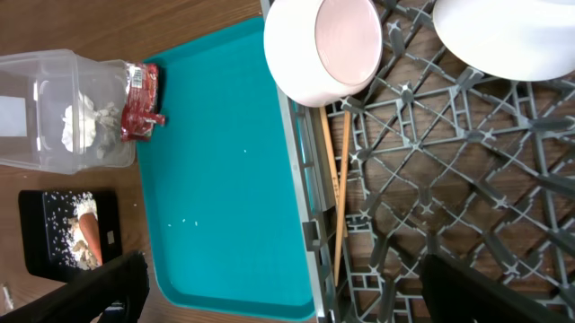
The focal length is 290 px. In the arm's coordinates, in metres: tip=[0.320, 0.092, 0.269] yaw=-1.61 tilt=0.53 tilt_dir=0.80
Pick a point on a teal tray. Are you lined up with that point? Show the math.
Teal tray: at (228, 249)
Going straight down, the gripper lands at: (377, 172)
Offset right in the picture ≈ -0.214 m
Offset up in the picture ≈ -0.131 m
Picture right, in the arm's axes = (cos(yaw), sin(yaw)) = (cos(-1.61), sin(-1.61)) = (-0.039, -0.999)
Picture up, in the arm's axes = (-sin(yaw), cos(yaw)) = (0.999, -0.039)
Move = offset right × picture right + offset up × picture up = -0.214 × (-0.039, -0.999) + (-0.131) × (0.999, -0.039) = (-0.123, 0.219) m
Goal = tip + move = (0.320, 0.092) + (-0.123, 0.219) = (0.197, 0.311) m
Distance to move = √((-0.123)² + 0.219²) = 0.251 m
Lined up (within 0.02 m)? 0.251 ≥ 0.02, so no
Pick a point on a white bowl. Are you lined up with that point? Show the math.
White bowl: at (322, 32)
Going straight down, the gripper lands at: (377, 172)
Offset right in the picture ≈ -0.034 m
Offset up in the picture ≈ 0.126 m
Picture right, in the arm's axes = (cos(yaw), sin(yaw)) = (cos(-1.61), sin(-1.61)) = (-0.039, -0.999)
Picture up, in the arm's axes = (-sin(yaw), cos(yaw)) = (0.999, -0.039)
Move = offset right × picture right + offset up × picture up = -0.034 × (-0.039, -0.999) + 0.126 × (0.999, -0.039) = (0.127, 0.029) m
Goal = tip + move = (0.320, 0.092) + (0.127, 0.029) = (0.447, 0.121) m
Distance to move = √(0.127² + 0.029²) = 0.130 m
Lined up (within 0.02 m)? 0.130 ≥ 0.02, so no
